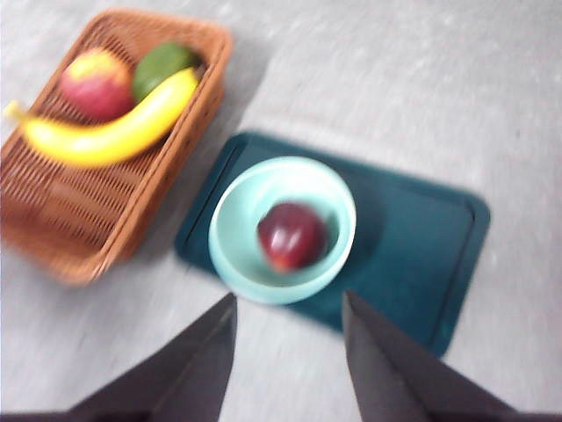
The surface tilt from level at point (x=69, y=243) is 67 degrees.
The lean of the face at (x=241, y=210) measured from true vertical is 25 degrees.
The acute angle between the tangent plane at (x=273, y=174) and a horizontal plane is 56 degrees.
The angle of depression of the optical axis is 65 degrees.
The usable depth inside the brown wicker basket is 54mm.
